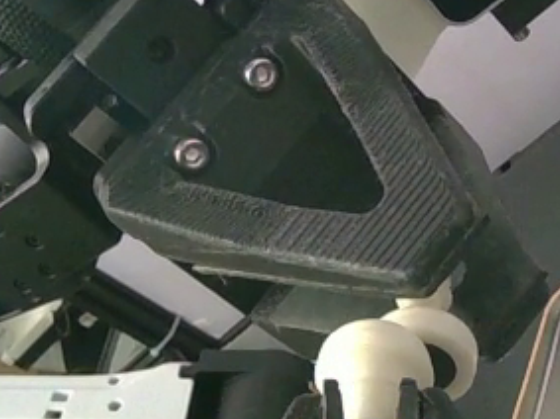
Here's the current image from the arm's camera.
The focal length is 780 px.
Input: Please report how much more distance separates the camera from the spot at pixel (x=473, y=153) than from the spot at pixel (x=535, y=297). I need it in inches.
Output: 1.5 inches
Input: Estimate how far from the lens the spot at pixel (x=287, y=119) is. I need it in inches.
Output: 6.2 inches
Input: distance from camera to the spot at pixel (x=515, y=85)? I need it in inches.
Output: 24.3 inches
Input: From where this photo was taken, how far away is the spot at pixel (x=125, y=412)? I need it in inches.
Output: 15.5 inches
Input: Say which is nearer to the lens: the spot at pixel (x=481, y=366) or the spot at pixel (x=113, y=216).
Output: the spot at pixel (x=113, y=216)
